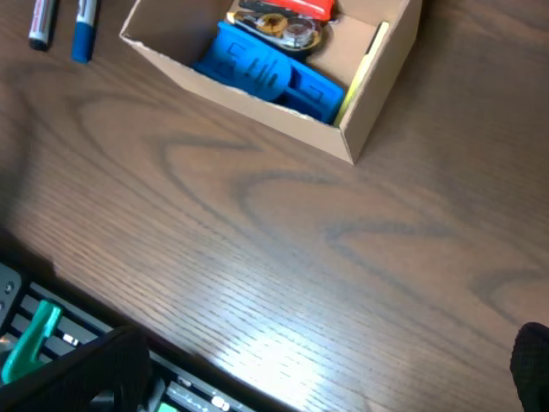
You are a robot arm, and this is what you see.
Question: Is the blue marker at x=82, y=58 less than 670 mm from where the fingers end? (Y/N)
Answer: Y

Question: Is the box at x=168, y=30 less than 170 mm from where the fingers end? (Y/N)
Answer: N

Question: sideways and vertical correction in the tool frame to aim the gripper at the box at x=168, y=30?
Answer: 140 mm left / 77 mm up

